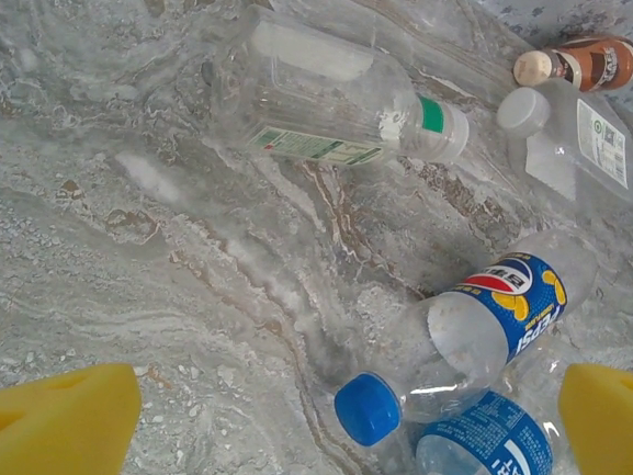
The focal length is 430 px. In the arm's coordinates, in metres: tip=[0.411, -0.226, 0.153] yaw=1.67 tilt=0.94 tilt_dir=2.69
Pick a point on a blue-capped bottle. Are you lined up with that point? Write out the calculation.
Blue-capped bottle: pixel (464, 332)
Going straight down, the gripper lands at: (177, 376)
Gap right in the image ≈ 0.133 m
Gap up in the image ≈ 0.023 m
Image right, in the arm's axes = (cos(yaw), sin(yaw)) = (cos(1.67), sin(1.67)) = (-0.099, 0.995)
Image up, in the arm's axes = (-sin(yaw), cos(yaw)) = (-0.995, -0.099)
Move = gap right × image right + gap up × image up = 0.133 × (-0.099, 0.995) + 0.023 × (-0.995, -0.099) = (-0.036, 0.130) m
Target = tip + move = (0.411, -0.226) + (-0.036, 0.130) = (0.375, -0.096) m
Length of the move = √((-0.036)² + 0.130²) = 0.135 m
Lined up (within 0.02 m)? 0.135 ≥ 0.02, so no
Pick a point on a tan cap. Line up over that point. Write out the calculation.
Tan cap: pixel (532, 67)
Going straight down, the gripper lands at: (177, 376)
Gap right in the image ≈ 0.288 m
Gap up in the image ≈ 0.280 m
Image right, in the arm's axes = (cos(yaw), sin(yaw)) = (cos(1.67), sin(1.67)) = (-0.099, 0.995)
Image up, in the arm's axes = (-sin(yaw), cos(yaw)) = (-0.995, -0.099)
Move = gap right × image right + gap up × image up = 0.288 × (-0.099, 0.995) + 0.280 × (-0.995, -0.099) = (-0.307, 0.259) m
Target = tip + move = (0.411, -0.226) + (-0.307, 0.259) = (0.104, 0.033) m
Length of the move = √((-0.307)² + 0.259²) = 0.402 m
Lined up already (within 0.02 m)? 0.402 ≥ 0.02, so no
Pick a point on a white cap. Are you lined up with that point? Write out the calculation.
White cap: pixel (526, 110)
Going straight down, the gripper lands at: (177, 376)
Gap right in the image ≈ 0.245 m
Gap up in the image ≈ 0.209 m
Image right, in the arm's axes = (cos(yaw), sin(yaw)) = (cos(1.67), sin(1.67)) = (-0.099, 0.995)
Image up, in the arm's axes = (-sin(yaw), cos(yaw)) = (-0.995, -0.099)
Move = gap right × image right + gap up × image up = 0.245 × (-0.099, 0.995) + 0.209 × (-0.995, -0.099) = (-0.232, 0.223) m
Target = tip + move = (0.411, -0.226) + (-0.232, 0.223) = (0.179, -0.003) m
Length of the move = √((-0.232)² + 0.223²) = 0.322 m
Lined up (within 0.02 m)? 0.322 ≥ 0.02, so no
